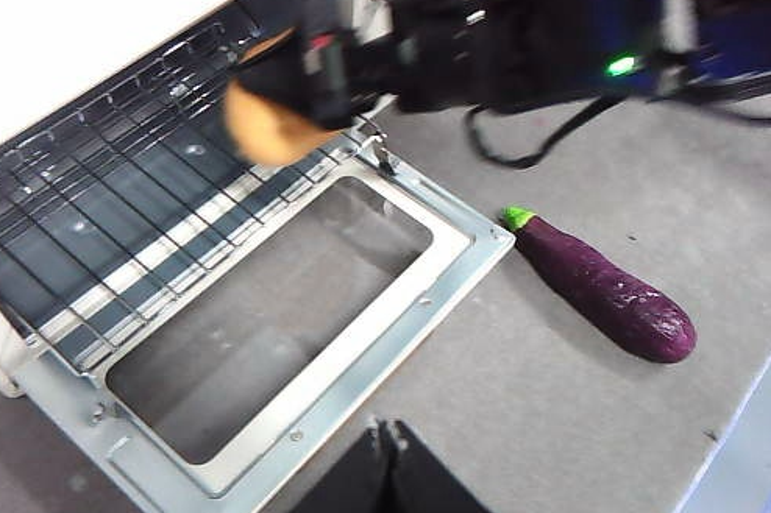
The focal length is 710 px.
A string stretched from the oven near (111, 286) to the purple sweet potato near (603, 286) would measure 12.9 inches.
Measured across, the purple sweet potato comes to 1.7 inches.
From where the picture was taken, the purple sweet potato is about 19.3 inches away.
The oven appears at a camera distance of 17.8 inches.
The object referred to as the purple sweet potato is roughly 5.8 inches long.
